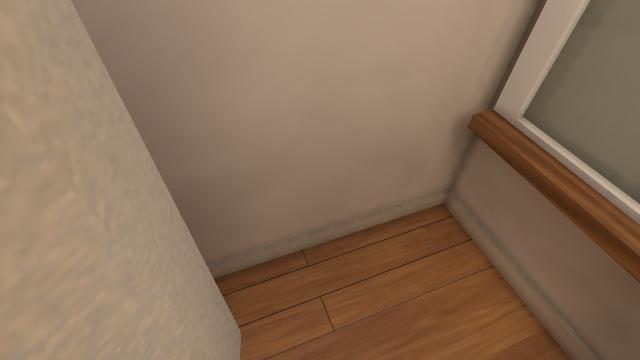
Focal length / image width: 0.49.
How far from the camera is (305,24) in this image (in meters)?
0.69

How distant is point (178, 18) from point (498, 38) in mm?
855

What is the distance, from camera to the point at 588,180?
0.81m

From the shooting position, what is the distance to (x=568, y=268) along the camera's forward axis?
1008 mm

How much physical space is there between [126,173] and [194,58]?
530 mm

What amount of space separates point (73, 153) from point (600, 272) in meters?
1.23

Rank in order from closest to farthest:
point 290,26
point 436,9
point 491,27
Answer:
point 290,26
point 436,9
point 491,27

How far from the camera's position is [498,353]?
3.515 feet

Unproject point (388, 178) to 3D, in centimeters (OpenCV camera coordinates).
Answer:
(26.3, -0.6, 122.6)

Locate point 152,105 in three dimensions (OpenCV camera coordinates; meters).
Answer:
(-0.363, -0.161, 0.692)

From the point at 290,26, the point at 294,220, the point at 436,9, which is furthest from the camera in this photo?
the point at 294,220

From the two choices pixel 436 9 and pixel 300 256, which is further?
pixel 300 256

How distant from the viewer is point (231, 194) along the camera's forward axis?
974 millimetres

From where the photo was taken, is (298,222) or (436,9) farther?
(298,222)

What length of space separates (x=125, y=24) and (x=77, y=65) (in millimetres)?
514

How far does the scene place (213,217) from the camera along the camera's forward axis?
1017 millimetres

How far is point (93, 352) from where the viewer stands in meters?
0.20

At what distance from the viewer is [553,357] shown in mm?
1066

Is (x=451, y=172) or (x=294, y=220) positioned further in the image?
(x=451, y=172)

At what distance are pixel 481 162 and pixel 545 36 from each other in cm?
52.1

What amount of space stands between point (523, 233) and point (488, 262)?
0.722 feet

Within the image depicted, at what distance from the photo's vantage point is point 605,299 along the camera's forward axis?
924mm

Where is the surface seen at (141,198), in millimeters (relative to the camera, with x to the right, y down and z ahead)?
(-124, 13, 223)
